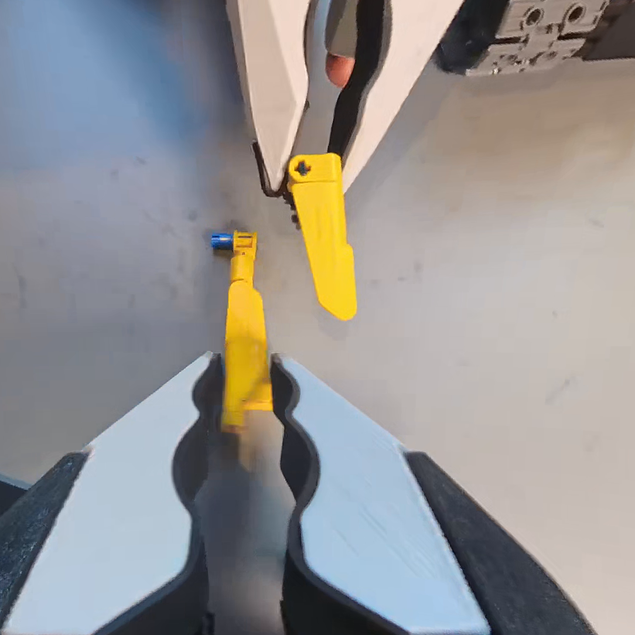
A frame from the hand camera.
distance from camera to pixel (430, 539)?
approx. 2.9in

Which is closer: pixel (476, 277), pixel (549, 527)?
pixel (549, 527)

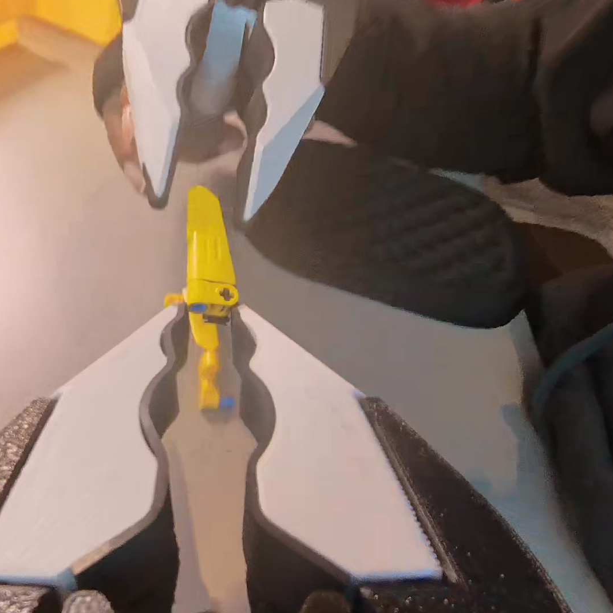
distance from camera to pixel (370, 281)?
approx. 11.0in

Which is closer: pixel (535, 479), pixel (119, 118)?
pixel (119, 118)

